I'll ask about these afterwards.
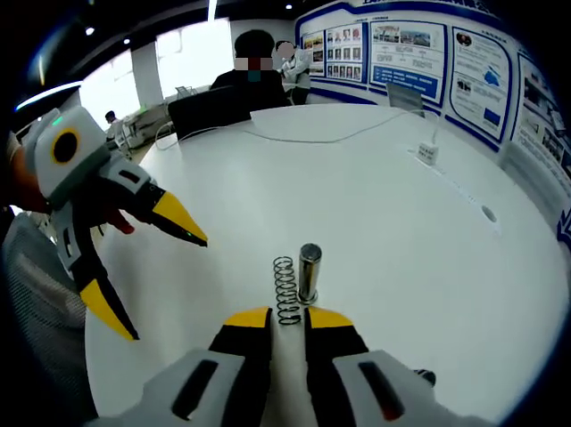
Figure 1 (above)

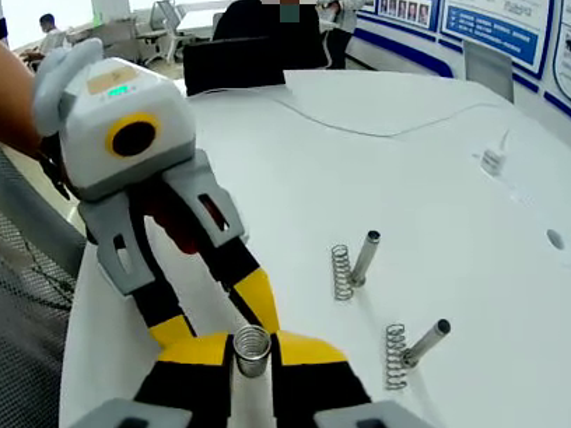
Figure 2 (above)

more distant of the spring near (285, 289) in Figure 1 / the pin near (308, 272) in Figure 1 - the spring
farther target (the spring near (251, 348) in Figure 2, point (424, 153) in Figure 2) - point (424, 153) in Figure 2
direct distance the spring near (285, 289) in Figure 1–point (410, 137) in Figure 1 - 0.498 meters
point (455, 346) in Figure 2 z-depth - 0.203 meters
